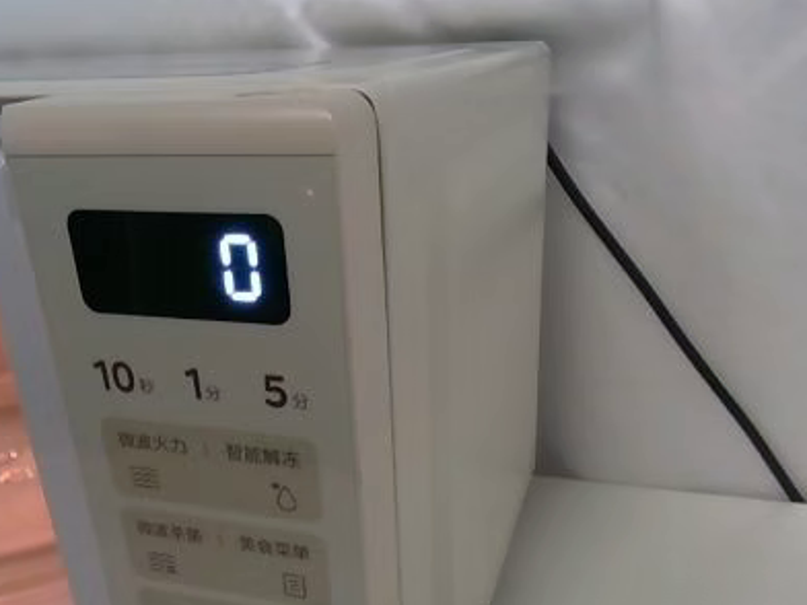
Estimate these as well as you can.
i wonder if the display is wider than 10 mm
yes
What distance is the display from the camera at?
about 173 mm
